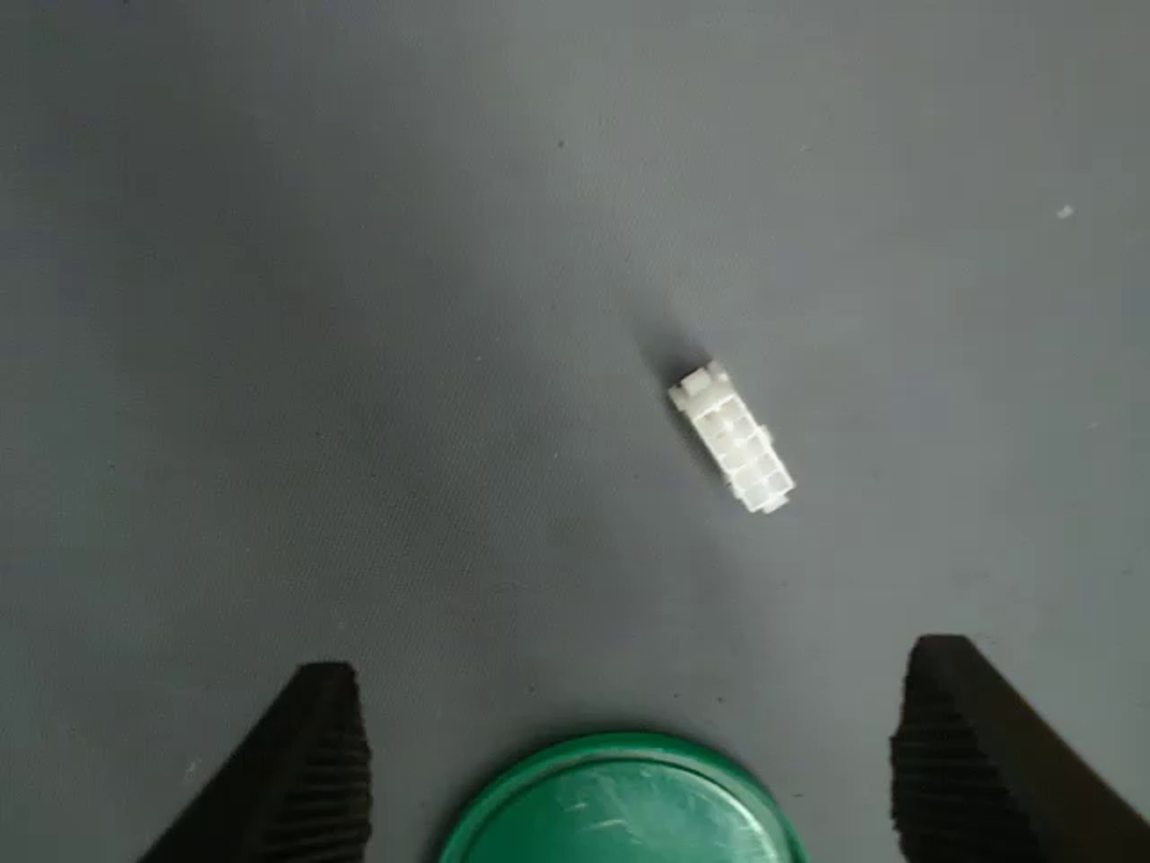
### Would you mind estimating how wide the tiny whitish translucent plastic terminal is, in millimeters?
10mm

### Check the length of the tiny whitish translucent plastic terminal. In millimeters, please.
30mm

### Let me know the depth of the tiny whitish translucent plastic terminal. In millimeters, please.
203mm

### Estimate the camera's range to the green lid. In millimeters, please.
235mm

